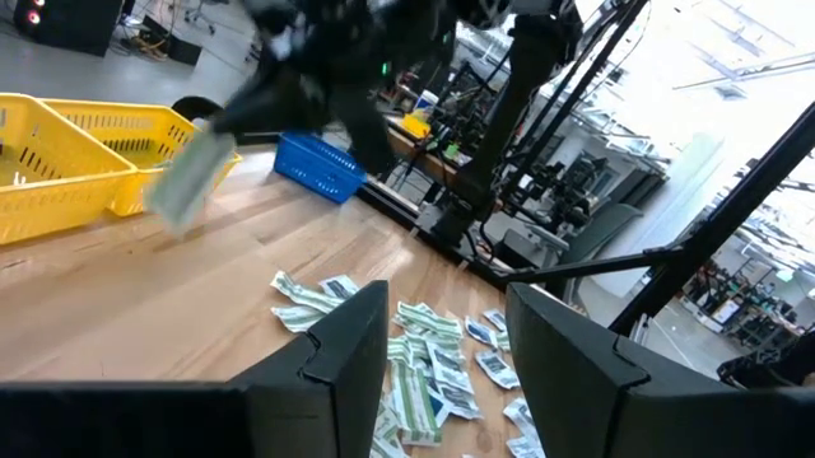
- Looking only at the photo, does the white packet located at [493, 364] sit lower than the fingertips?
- Yes.
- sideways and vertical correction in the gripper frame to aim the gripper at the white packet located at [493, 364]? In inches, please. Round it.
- It's 4in right and 11in down in the gripper's frame.
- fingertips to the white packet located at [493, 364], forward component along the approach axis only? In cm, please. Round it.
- Roughly 32cm.
